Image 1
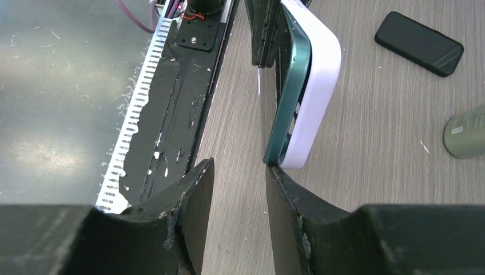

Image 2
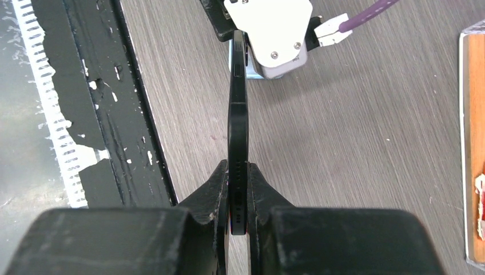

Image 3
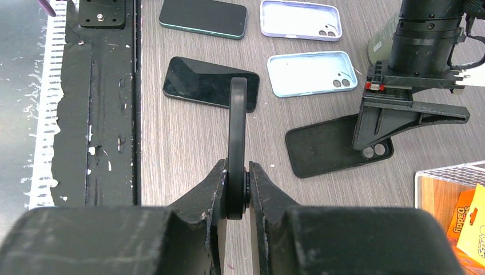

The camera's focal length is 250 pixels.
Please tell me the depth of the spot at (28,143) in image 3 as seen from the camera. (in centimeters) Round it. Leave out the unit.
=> 34
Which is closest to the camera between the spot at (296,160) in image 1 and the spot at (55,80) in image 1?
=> spot at (296,160) in image 1
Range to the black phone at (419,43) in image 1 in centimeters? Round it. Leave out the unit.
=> 45
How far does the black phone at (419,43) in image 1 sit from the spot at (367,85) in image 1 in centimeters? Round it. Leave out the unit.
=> 13
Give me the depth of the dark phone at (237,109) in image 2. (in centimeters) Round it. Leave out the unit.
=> 9
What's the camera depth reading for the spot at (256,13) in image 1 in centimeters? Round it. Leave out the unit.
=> 18
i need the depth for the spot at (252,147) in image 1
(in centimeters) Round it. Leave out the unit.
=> 42
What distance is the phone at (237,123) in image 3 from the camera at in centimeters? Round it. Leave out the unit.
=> 11
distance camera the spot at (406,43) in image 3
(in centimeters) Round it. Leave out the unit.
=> 27
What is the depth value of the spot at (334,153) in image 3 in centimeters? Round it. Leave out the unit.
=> 39
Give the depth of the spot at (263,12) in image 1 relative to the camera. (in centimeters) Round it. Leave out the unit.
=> 18
